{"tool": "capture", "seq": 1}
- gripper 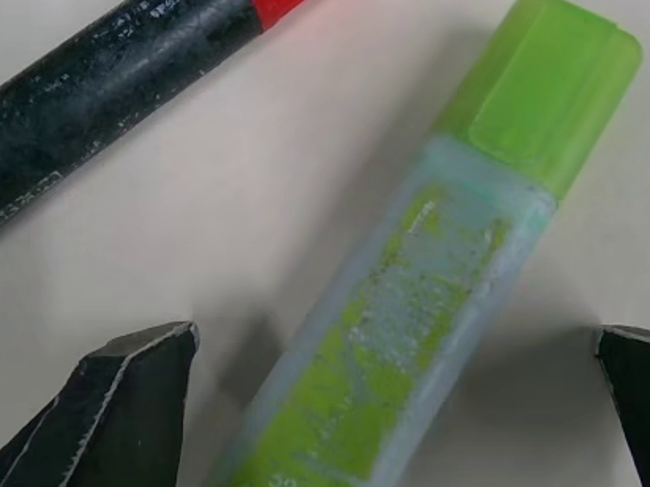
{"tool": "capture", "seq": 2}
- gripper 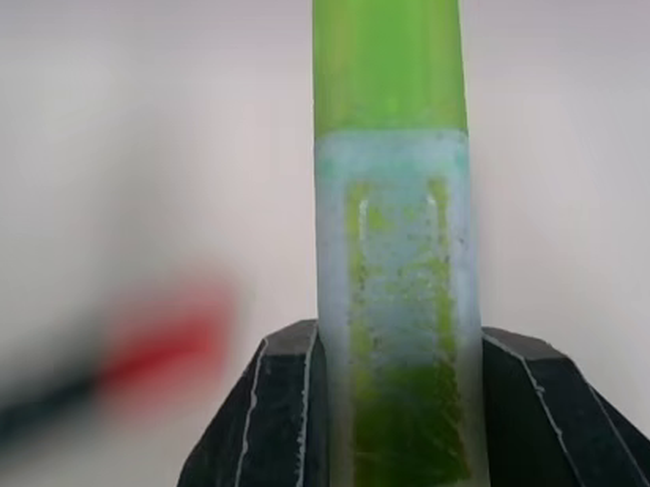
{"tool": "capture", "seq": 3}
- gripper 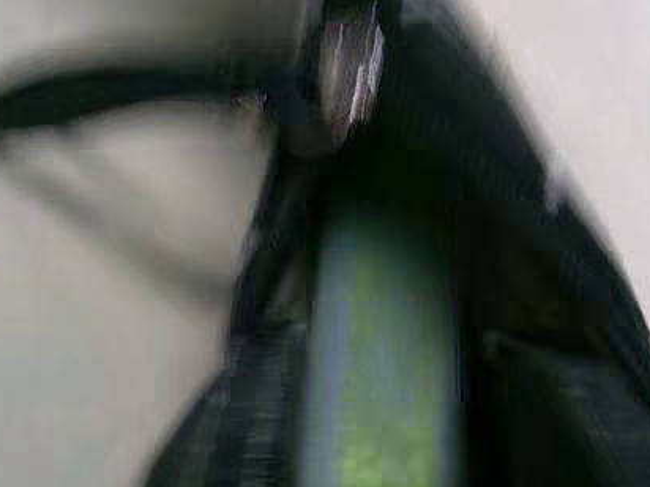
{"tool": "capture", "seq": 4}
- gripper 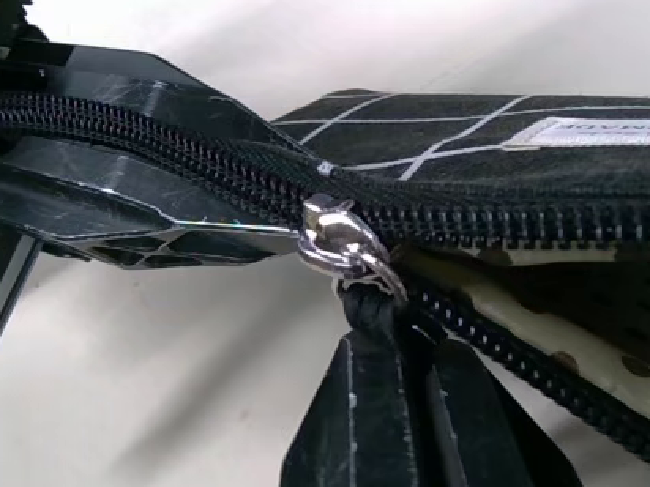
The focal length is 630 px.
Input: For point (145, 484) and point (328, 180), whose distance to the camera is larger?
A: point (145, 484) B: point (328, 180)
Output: A
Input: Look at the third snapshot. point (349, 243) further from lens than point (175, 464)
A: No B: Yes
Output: B
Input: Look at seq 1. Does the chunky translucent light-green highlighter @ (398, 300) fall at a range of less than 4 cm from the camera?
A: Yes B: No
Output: B
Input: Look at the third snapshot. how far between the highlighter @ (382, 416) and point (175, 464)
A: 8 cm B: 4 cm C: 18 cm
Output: B
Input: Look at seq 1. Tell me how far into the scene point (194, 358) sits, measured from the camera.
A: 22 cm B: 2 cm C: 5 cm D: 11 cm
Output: D
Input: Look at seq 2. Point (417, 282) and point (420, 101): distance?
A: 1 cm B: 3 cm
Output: B
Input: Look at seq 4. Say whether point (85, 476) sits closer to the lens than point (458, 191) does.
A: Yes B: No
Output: B
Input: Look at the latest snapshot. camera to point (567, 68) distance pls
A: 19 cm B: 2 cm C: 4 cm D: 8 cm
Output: A
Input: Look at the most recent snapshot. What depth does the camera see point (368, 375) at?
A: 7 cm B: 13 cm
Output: A
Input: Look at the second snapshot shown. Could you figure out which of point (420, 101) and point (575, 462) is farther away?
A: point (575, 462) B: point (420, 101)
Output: B
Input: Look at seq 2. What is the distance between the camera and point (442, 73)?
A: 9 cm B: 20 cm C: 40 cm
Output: A
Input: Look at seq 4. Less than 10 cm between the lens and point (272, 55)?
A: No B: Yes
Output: A
